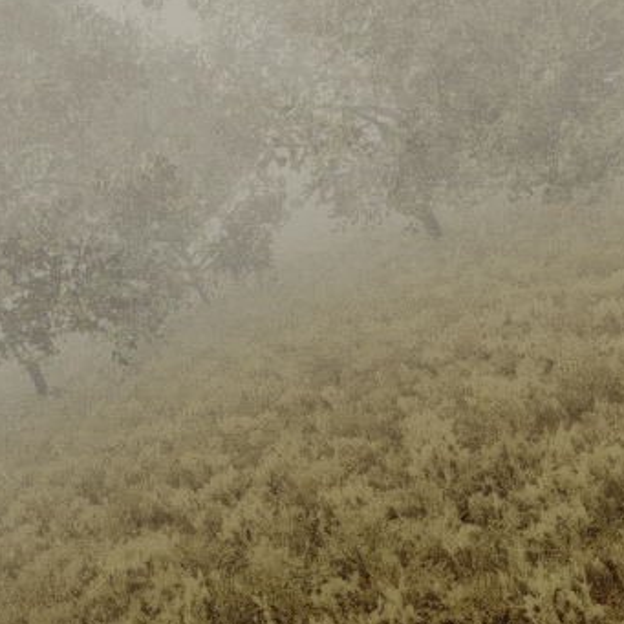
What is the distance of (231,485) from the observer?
8375mm

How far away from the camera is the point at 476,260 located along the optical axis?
16.2 meters

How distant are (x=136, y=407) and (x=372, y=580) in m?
9.13

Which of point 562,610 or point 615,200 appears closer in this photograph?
point 562,610

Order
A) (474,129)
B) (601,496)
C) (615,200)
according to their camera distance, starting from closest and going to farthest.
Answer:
(601,496), (474,129), (615,200)

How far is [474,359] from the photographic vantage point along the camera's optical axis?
9462 millimetres

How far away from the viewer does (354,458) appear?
767 cm

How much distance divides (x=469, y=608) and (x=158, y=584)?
313 centimetres

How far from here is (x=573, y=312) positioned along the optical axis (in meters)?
9.16

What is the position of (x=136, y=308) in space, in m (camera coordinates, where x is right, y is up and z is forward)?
(-5.74, 0.13, 18.44)

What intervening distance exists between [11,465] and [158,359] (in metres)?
6.08

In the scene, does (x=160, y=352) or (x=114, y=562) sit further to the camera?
(x=160, y=352)

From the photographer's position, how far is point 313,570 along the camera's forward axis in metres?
5.37

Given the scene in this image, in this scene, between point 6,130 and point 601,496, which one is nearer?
point 601,496

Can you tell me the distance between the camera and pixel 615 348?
784 cm

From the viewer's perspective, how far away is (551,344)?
27.7ft

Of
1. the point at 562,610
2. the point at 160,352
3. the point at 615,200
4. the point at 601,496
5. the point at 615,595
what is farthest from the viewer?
the point at 160,352

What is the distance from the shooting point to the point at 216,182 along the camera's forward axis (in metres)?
16.8

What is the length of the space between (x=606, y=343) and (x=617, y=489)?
3.40 meters

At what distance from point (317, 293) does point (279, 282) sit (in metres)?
6.70

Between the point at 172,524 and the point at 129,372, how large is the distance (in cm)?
969

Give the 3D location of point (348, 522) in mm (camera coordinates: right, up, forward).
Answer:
(322, -2054, 5924)

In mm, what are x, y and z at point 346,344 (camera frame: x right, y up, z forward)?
(666, -675, 12575)
